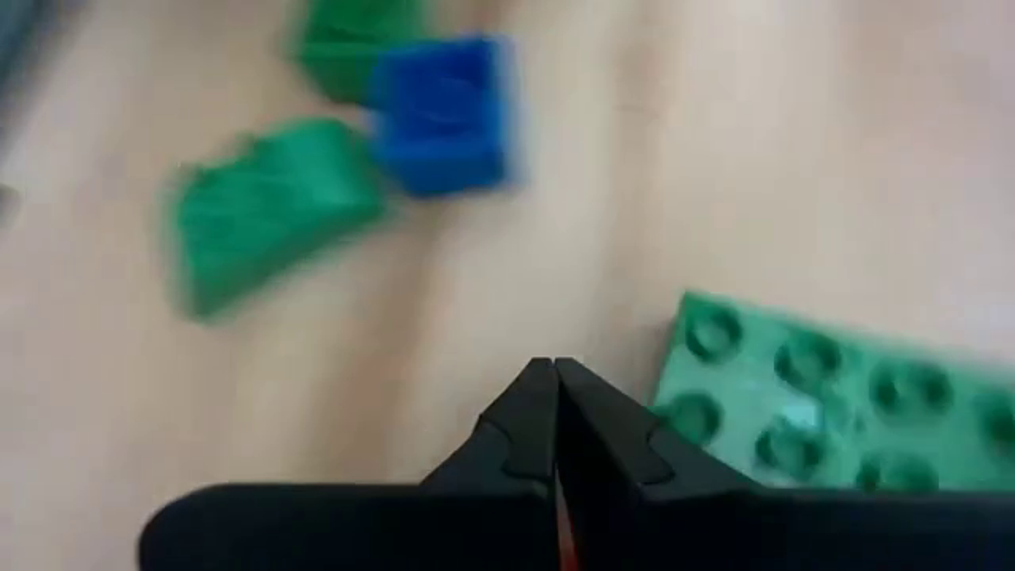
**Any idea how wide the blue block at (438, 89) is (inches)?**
Around 1.3 in.

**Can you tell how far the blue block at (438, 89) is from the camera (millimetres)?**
Around 132 mm.

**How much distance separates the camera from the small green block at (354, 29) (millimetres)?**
Around 146 mm.

